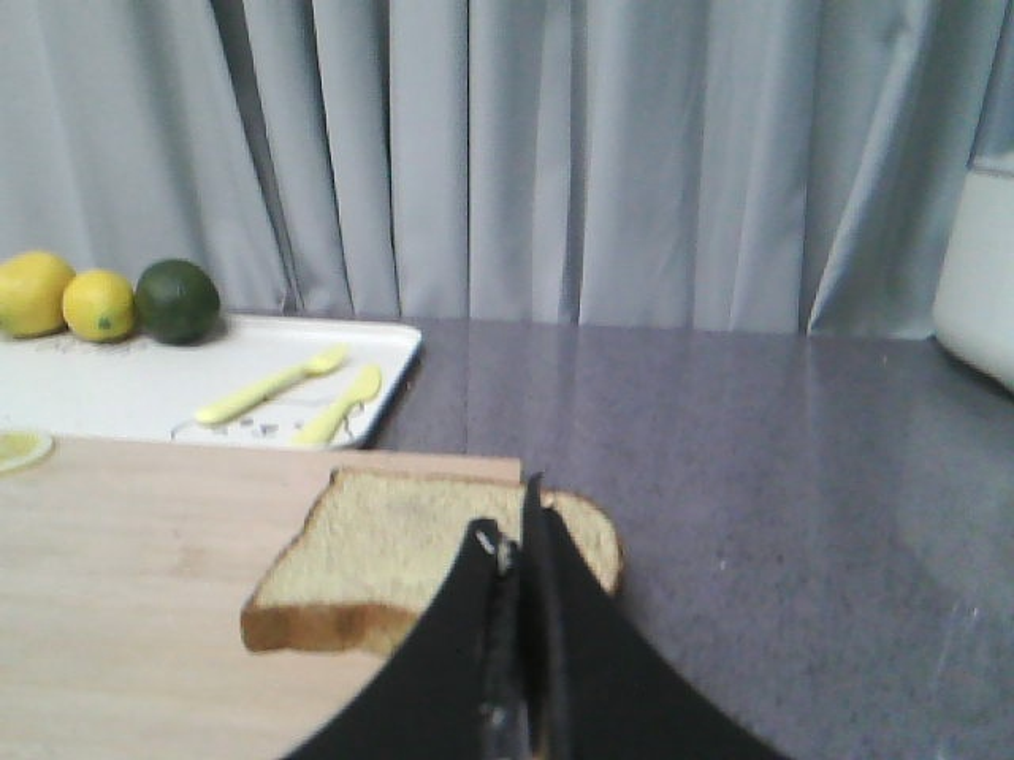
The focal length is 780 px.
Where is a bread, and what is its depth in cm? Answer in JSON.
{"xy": [371, 554], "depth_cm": 32.8}
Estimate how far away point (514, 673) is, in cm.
9.1
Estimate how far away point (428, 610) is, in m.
0.086
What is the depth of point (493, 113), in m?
0.730
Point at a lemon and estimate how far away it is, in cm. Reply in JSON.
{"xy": [37, 276], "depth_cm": 67.3}
